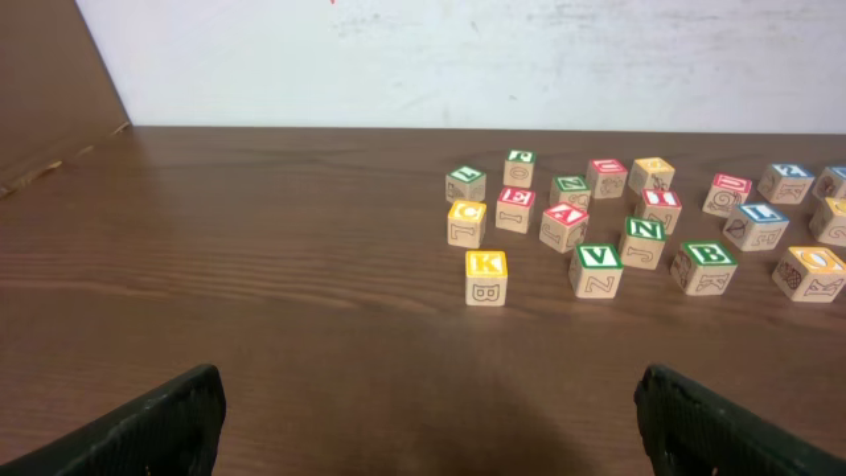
left or right to line up w/ the green-faced cube at pixel 644,236?
right
Say how far the tool tip is from the wooden block at pixel 809,275.
0.349 meters
